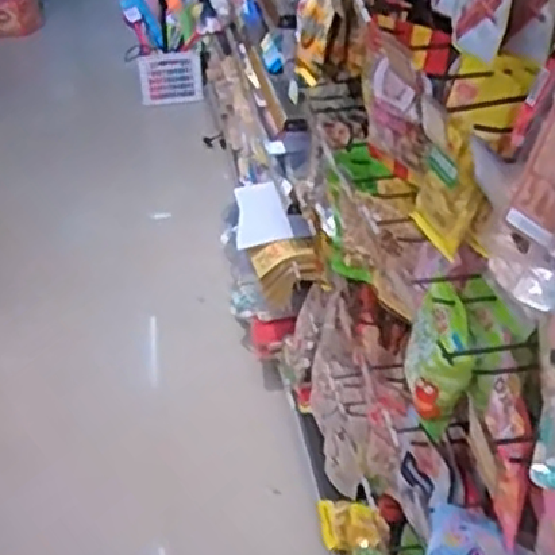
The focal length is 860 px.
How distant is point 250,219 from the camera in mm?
2621

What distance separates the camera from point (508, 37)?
0.739m

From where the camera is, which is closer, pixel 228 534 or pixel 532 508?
pixel 532 508

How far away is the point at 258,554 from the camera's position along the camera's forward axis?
222.4 centimetres

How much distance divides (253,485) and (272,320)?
1.531 ft

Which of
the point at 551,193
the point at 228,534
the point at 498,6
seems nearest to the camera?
the point at 551,193

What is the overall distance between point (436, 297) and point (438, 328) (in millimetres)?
40

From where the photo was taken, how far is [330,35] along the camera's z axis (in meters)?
1.543

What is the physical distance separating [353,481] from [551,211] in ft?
4.769

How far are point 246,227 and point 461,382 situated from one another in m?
1.611

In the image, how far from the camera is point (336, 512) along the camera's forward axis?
191.1 centimetres

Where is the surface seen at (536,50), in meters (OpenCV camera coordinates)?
(0.223, -0.196, 0.745)

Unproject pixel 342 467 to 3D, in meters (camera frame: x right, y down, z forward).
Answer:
(0.146, 0.432, 1.956)

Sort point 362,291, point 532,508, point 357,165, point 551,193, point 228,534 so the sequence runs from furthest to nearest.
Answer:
point 228,534 > point 362,291 > point 357,165 > point 532,508 > point 551,193

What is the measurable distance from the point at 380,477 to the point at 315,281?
783 millimetres

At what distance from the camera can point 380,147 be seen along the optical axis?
1.275 m

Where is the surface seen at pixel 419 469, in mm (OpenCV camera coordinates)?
(213, 290, 1310)

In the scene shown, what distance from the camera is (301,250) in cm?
225.6

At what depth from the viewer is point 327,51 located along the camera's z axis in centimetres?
156.6

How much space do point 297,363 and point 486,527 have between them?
1161mm

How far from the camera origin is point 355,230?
5.211 feet

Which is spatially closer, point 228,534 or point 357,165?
point 357,165

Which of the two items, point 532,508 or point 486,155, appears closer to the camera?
point 486,155
